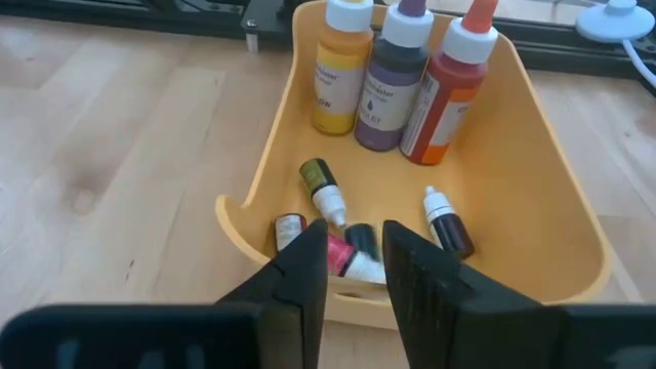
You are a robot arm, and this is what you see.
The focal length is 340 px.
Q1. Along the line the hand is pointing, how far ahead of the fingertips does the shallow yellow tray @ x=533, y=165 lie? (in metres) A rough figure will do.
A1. Close to 0.07 metres.

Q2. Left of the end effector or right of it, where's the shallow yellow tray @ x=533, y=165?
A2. Right, no doubt.

